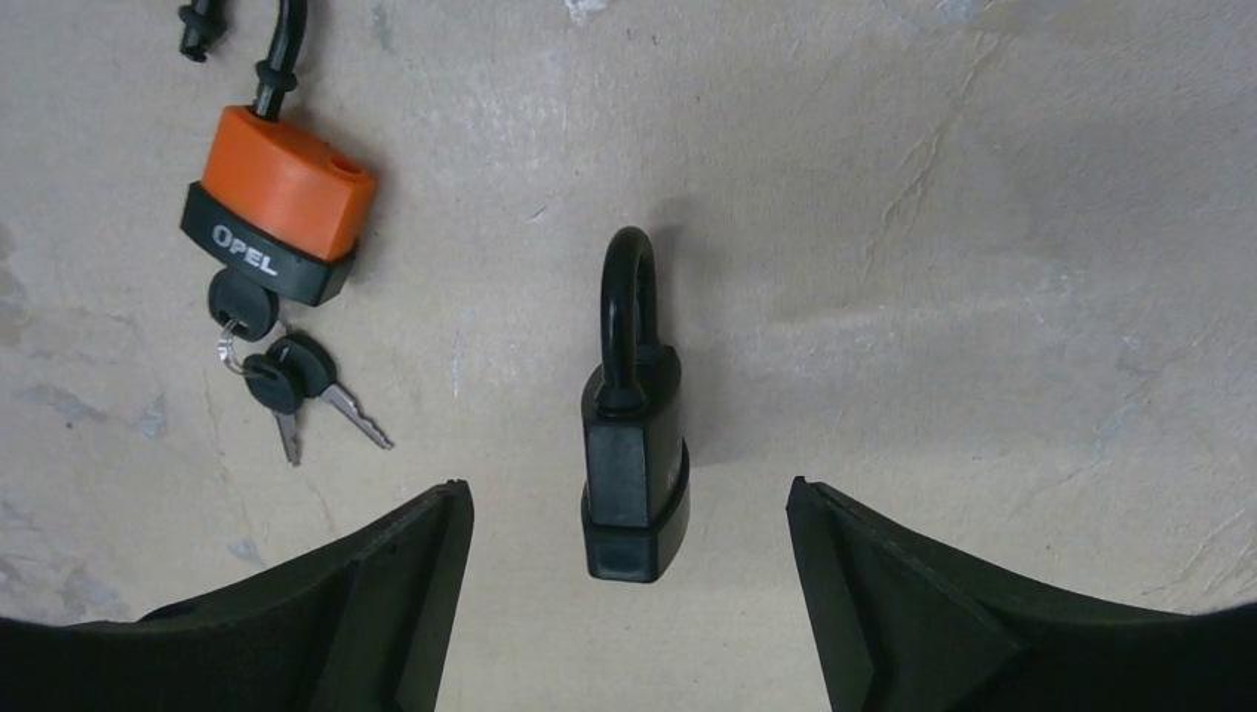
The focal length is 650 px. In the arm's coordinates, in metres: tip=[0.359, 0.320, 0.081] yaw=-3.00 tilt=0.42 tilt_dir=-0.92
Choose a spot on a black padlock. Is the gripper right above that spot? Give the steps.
Black padlock: pixel (635, 460)
Where the gripper would land: (640, 454)
Gap right in the picture ~ -0.001 m
Gap up in the picture ~ -0.002 m
Picture right, in the arm's axes = (cos(yaw), sin(yaw)) = (cos(-3.00), sin(-3.00)) = (-0.990, -0.141)
Picture up, in the arm's axes = (-sin(yaw), cos(yaw)) = (0.141, -0.990)
Move = gap right * picture right + gap up * picture up = -0.001 * (-0.990, -0.141) + (-0.002) * (0.141, -0.990) = (0.001, 0.002) m
Target = tip + move = (0.359, 0.320) + (0.001, 0.002) = (0.360, 0.322) m
Distance to move = sqrt(0.001**2 + 0.002**2) = 0.002 m
Lined up (within 0.02 m)? 0.002 < 0.02, so yes
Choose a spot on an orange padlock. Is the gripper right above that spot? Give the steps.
Orange padlock: pixel (277, 192)
Where the gripper would land: (640, 454)
Gap right in the picture ~ -0.107 m
Gap up in the picture ~ 0.055 m
Picture right, in the arm's axes = (cos(yaw), sin(yaw)) = (cos(-3.00), sin(-3.00)) = (-0.990, -0.141)
Picture up, in the arm's axes = (-sin(yaw), cos(yaw)) = (0.141, -0.990)
Move = gap right * picture right + gap up * picture up = -0.107 * (-0.990, -0.141) + 0.055 * (0.141, -0.990) = (0.114, -0.039) m
Target = tip + move = (0.359, 0.320) + (0.114, -0.039) = (0.473, 0.281) m
Distance to move = sqrt(0.114**2 + (-0.039)**2) = 0.120 m
Lined up (within 0.02 m)? 0.120 >= 0.02, so no
